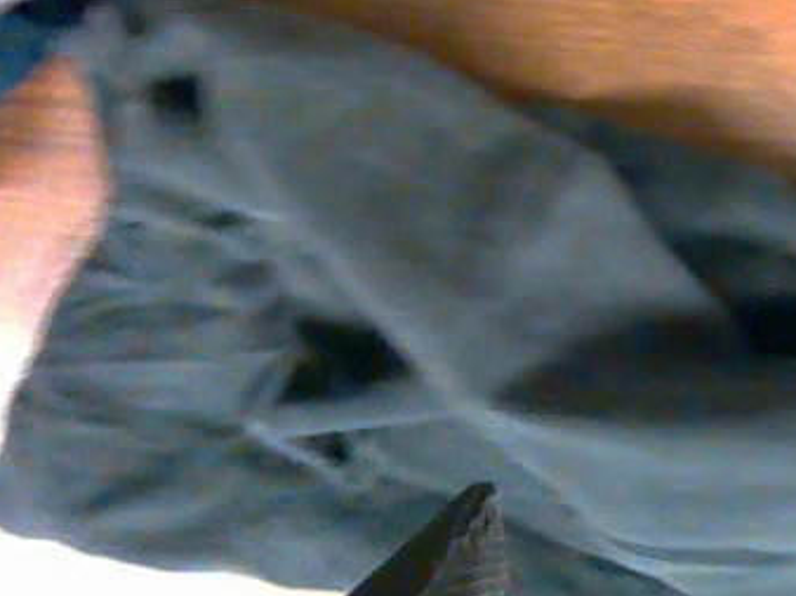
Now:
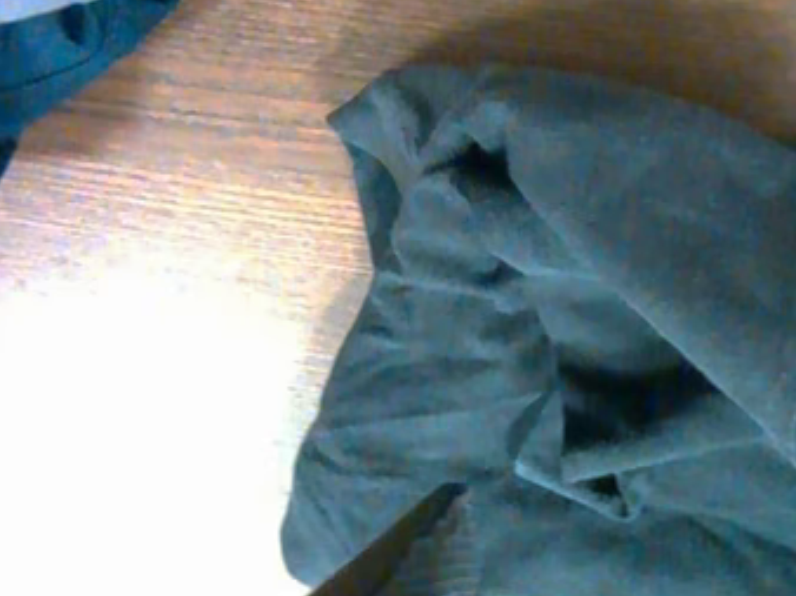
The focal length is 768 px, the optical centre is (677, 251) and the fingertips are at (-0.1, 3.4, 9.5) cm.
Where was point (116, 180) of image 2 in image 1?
[26, 206]
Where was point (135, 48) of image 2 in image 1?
[32, 72]
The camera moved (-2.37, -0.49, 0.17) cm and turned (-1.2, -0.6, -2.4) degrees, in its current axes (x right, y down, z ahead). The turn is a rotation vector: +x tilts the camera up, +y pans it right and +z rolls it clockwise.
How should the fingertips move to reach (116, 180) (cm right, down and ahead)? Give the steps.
In image 1: (26, 206)
Lens distortion: small
Corrected for the turn = (26, 206) rotated by (1.2, 0.6, 2.4) degrees = (41, 163)
Disparity in x = 41 - 116 = -75 px
Pixels from centre = 41 - 677 = -636 px
Depth = (focal length · move right - pixels from centre · move ahead) / disparity = (768 · (-2.37) - (-636) · 0.17) / (-75) = (-1820.16 - (-108.12)) / (-75) = -1712.04 / (-75) = 22.8 cm
Right of the camera ≈ -16.9 cm
Down from the camera ≈ -2.1 cm
From the fingertips = (right, down, depth) - fingertips = (-16.9, -2.1, 22.8) - (-0.1, 3.4, 9.5) = (-16.8, -5.5, 13.3) cm
Between the fingers? no
